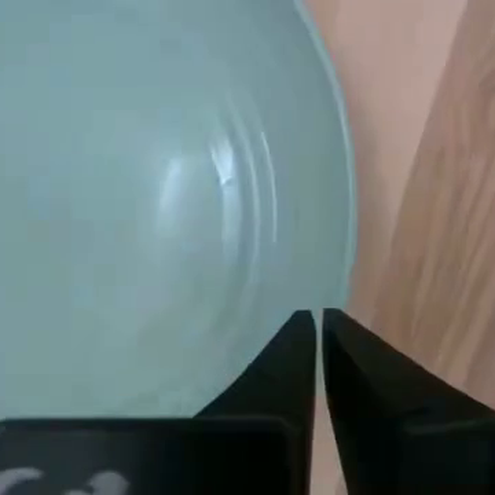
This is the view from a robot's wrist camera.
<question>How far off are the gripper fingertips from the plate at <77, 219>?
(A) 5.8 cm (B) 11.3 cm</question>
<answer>B</answer>
